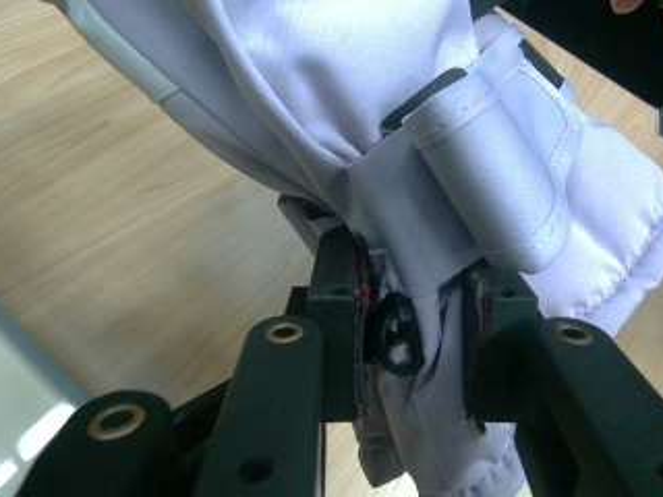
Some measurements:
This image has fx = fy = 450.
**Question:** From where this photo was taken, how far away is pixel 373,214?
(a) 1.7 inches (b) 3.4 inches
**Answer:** (b) 3.4 inches

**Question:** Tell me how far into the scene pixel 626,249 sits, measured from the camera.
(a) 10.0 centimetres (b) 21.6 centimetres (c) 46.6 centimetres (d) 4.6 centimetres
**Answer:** (a) 10.0 centimetres

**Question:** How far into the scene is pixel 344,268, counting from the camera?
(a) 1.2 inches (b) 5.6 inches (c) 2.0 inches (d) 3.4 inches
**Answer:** (d) 3.4 inches

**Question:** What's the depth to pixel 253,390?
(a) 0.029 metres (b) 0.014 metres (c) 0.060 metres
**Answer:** (c) 0.060 metres

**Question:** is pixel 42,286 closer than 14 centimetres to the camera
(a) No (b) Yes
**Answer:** (a) No

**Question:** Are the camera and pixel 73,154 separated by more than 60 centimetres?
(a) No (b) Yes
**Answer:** (a) No

